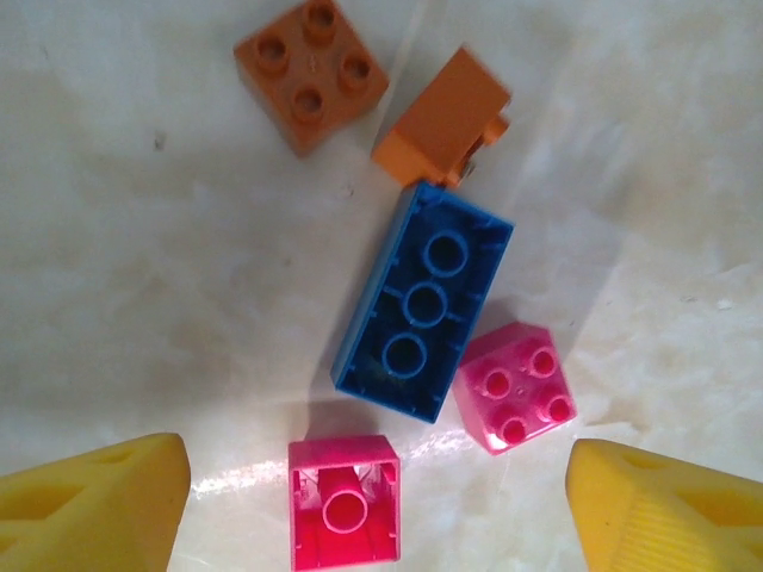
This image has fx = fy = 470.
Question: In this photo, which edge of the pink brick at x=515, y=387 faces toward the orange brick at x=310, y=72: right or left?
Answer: Left

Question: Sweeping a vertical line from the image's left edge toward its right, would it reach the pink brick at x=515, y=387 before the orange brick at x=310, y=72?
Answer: No

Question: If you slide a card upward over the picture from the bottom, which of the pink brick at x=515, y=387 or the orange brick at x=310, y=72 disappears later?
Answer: The orange brick

